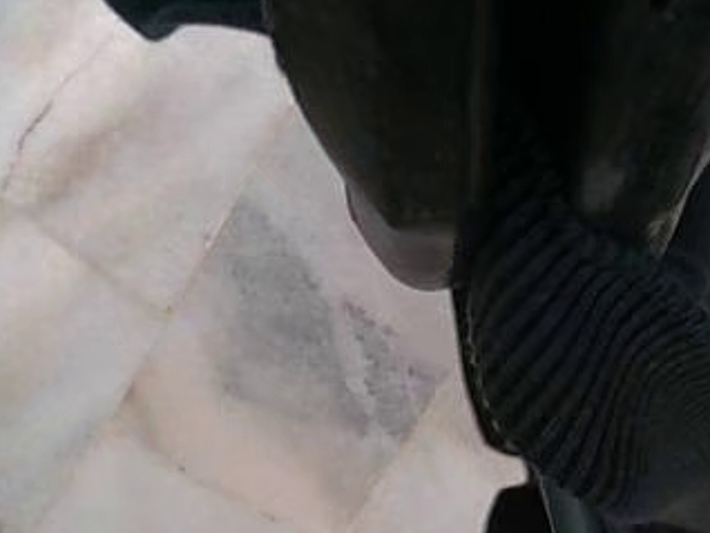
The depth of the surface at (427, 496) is 78.1 centimeters.
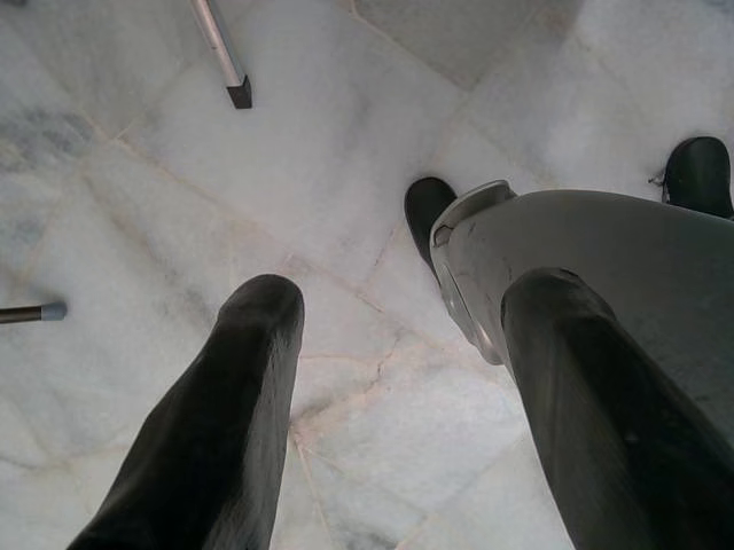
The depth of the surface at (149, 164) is 58.7 centimeters.
